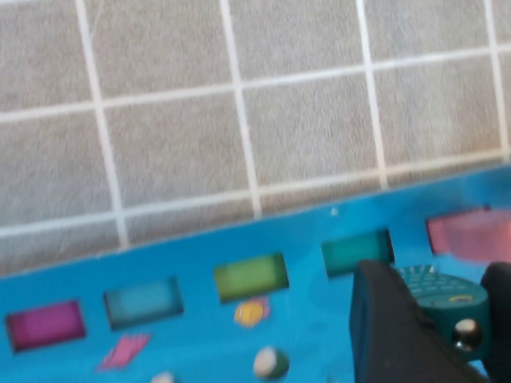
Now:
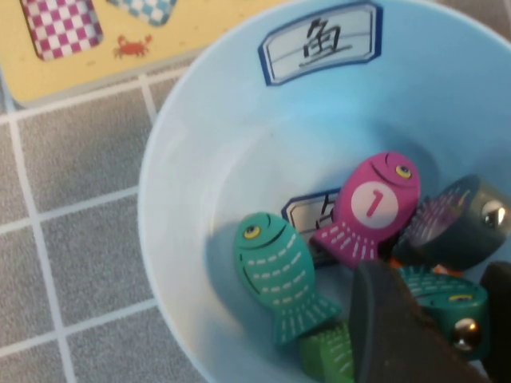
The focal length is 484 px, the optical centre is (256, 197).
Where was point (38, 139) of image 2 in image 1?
out of view
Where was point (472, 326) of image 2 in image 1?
moved
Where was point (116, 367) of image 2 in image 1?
out of view
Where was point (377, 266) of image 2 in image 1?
on the gripper
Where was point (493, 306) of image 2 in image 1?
on the gripper
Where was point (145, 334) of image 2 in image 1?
out of view
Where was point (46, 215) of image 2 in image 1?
out of view
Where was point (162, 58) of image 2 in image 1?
out of view
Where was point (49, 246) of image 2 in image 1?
out of view
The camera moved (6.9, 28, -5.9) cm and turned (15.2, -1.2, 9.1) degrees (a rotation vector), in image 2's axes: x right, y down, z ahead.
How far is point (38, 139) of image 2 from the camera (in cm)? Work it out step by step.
In image 1: out of view, so can't triangulate
Estimated depth ≈ 19.5 cm
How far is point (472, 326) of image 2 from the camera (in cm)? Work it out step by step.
In image 1: it moved, so can't triangulate
Estimated depth ≈ 11.0 cm
